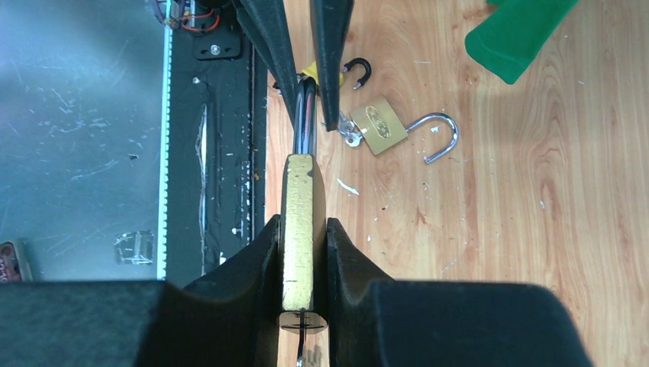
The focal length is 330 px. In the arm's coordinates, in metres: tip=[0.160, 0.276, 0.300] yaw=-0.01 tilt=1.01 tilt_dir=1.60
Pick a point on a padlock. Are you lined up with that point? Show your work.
Padlock: at (375, 125)
Going straight down, the gripper lands at: (332, 227)
Gap right in the image ≈ 0.056 m
Gap up in the image ≈ 0.129 m
Image right, in the arm's axes = (cos(yaw), sin(yaw)) = (cos(-0.01), sin(-0.01)) = (1.000, -0.010)
Image up, in the arm's axes = (-sin(yaw), cos(yaw)) = (0.010, 1.000)
Move = gap right · image right + gap up · image up = 0.056 · (1.000, -0.010) + 0.129 · (0.010, 1.000) = (0.057, 0.128) m
New position = tip + move = (0.160, 0.276) + (0.057, 0.128) = (0.217, 0.404) m
Distance to move = √(0.057² + 0.128²) = 0.140 m
Lined up (within 0.02 m)? 0.140 ≥ 0.02, so no
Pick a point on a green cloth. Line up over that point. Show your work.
Green cloth: at (503, 43)
Going straight down, the gripper lands at: (332, 227)
Gap right in the image ≈ 0.151 m
Gap up in the image ≈ 0.153 m
Image right, in the arm's axes = (cos(yaw), sin(yaw)) = (cos(-0.01), sin(-0.01)) = (1.000, -0.010)
Image up, in the arm's axes = (-sin(yaw), cos(yaw)) = (0.010, 1.000)
Move = gap right · image right + gap up · image up = 0.151 · (1.000, -0.010) + 0.153 · (0.010, 1.000) = (0.153, 0.151) m
New position = tip + move = (0.160, 0.276) + (0.153, 0.151) = (0.313, 0.427) m
Distance to move = √(0.153² + 0.151²) = 0.215 m
Lined up already (within 0.02 m)? 0.215 ≥ 0.02, so no
